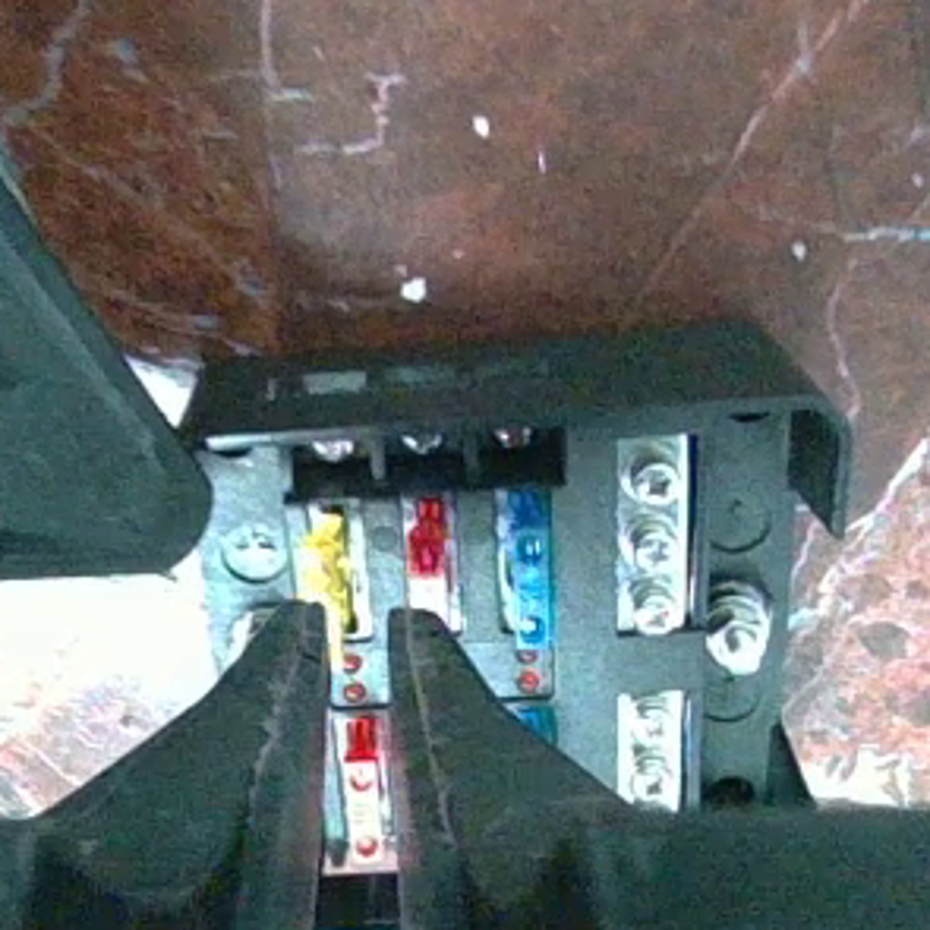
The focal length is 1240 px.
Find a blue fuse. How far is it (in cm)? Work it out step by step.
Position in the image: (521, 505)
Edges: (523, 490), (523, 647)
Apparent size = 647 - 490 = 157 px
Actual size ~ 2.2 cm
Depth = focal length * actual size / apparent size = 1240 * 2.2 / 157 = 17.4 cm
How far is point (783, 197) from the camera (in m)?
0.172
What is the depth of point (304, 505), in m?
0.166
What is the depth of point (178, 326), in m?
0.182
